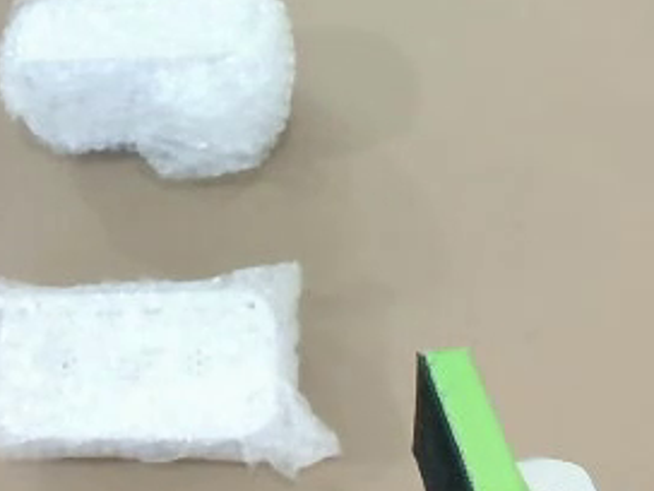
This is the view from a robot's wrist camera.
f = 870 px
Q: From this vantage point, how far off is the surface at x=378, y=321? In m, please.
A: 0.455m.
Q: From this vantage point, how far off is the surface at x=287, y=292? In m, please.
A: 0.412m.
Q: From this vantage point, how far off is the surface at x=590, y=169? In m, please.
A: 0.478m.
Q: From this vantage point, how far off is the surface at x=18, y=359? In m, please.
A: 0.394m.
